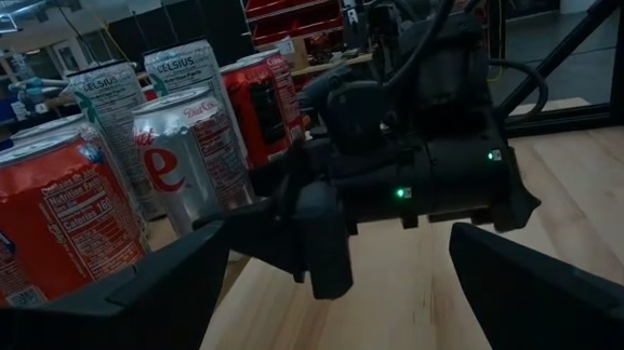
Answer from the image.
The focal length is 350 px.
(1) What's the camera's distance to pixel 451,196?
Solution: about 23 centimetres
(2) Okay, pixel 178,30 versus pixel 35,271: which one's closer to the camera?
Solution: pixel 35,271
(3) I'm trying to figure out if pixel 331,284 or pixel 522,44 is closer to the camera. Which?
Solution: pixel 331,284
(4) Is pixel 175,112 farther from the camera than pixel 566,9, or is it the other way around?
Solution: pixel 566,9
